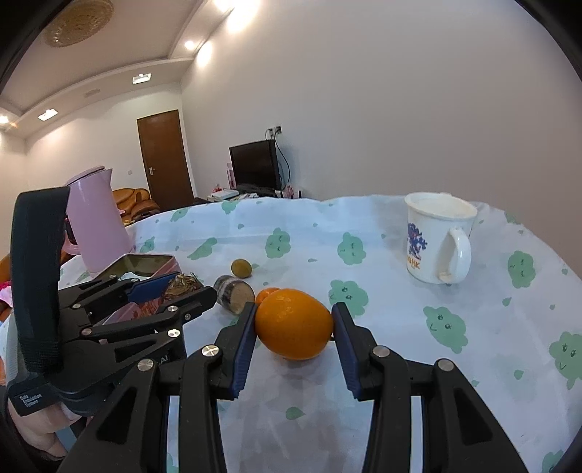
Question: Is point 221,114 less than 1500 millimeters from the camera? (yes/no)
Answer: No

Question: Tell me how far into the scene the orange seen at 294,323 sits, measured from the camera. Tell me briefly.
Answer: Its depth is about 99 millimeters.

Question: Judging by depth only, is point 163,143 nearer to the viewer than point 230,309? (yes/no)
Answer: No

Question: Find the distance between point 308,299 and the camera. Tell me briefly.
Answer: Depth: 108 millimeters.

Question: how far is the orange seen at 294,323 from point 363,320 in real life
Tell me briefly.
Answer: Approximately 137 millimeters.

